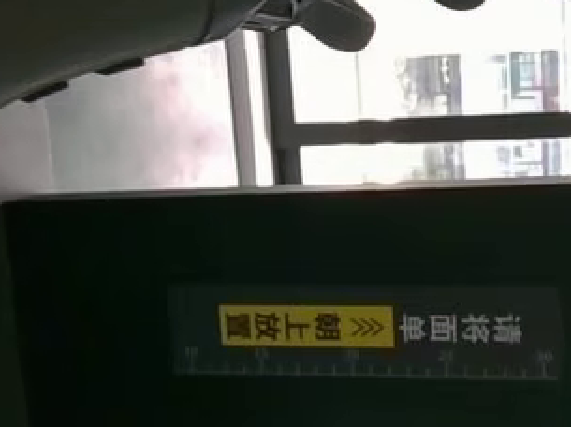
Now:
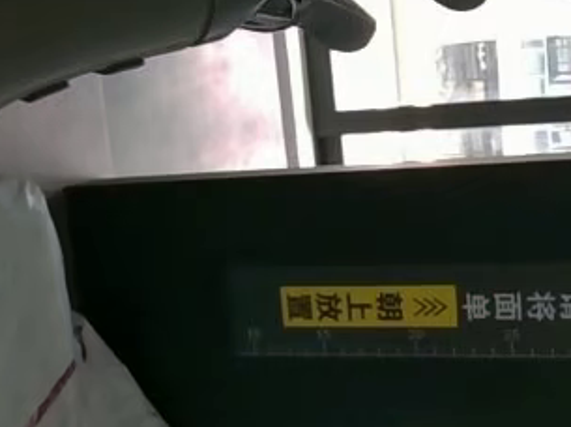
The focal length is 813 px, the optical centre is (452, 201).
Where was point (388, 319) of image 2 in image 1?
[325, 339]
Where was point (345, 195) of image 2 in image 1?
[289, 215]
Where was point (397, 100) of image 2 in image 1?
[358, 113]
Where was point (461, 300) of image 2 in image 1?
[397, 321]
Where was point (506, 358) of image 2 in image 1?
[442, 379]
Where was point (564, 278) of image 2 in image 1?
[499, 300]
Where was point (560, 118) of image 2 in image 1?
[522, 135]
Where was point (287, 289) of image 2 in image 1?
[226, 307]
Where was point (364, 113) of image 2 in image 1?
[323, 125]
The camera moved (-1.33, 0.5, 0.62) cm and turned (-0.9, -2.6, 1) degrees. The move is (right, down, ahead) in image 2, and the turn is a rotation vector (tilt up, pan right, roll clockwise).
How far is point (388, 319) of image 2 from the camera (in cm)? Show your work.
Same point in image 1: (325, 339)
Lens distortion: small
Without the rotation = (325, 339) rotated by (0.9, 2.6, -1) degrees = (365, 327)
Disparity in x = 365 − 388 = -23 px
Pixels from centre = 365 − 452 = -87 px
Depth = (focal length × move right − pixels from centre × move ahead) / disparity = (813 × (-1.33) − (-87) × 0.62) / (-23) = (-1081.29 − (-53.94)) / (-23) = -1027.35 / (-23) = 44.7 cm
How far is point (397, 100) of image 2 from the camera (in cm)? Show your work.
Same point in image 1: (358, 113)
Lens distortion: small
Without the rotation = (358, 113) rotated by (0.9, 2.6, -1) degrees = (393, 102)
Disparity in x = 393 − 397 = -4 px, too small to triangulate
Depth by eye ≈ 286.4 cm
